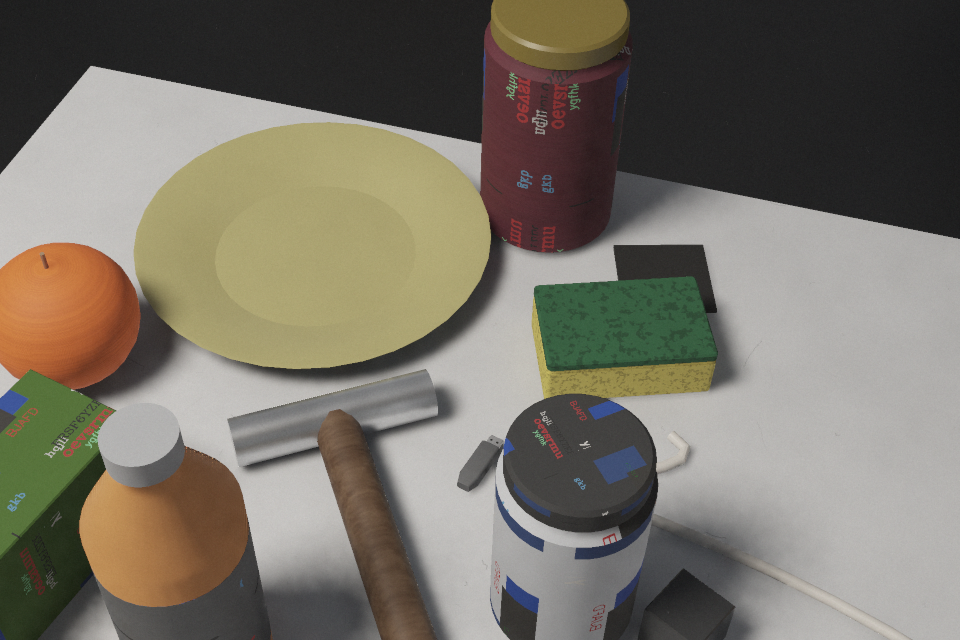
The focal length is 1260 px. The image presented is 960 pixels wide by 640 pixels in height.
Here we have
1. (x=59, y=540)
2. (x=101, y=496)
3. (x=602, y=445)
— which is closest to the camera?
(x=101, y=496)

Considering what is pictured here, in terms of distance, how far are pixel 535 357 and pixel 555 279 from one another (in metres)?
0.065

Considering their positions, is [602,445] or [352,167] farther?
[352,167]

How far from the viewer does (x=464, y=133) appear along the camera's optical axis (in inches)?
84.31

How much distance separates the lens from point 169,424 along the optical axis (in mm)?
472

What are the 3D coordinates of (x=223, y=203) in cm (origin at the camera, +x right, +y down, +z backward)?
(-16.3, -7.4, -79.9)

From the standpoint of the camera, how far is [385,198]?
81.0 cm

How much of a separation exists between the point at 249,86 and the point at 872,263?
1619mm

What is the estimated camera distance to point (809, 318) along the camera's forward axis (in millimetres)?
753

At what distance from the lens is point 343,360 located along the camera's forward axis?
697 mm

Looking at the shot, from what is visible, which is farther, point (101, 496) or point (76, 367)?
point (76, 367)

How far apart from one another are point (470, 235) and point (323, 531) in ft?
0.714

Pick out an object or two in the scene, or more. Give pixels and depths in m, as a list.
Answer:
- jar [553, 119]: 0.702 m
- sponge [623, 338]: 0.694 m

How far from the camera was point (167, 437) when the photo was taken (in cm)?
46.8

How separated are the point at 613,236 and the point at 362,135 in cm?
18.0

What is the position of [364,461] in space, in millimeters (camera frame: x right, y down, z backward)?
(-59, 73, -646)

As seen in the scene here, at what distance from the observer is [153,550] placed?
482 mm

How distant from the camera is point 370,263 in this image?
0.771 meters
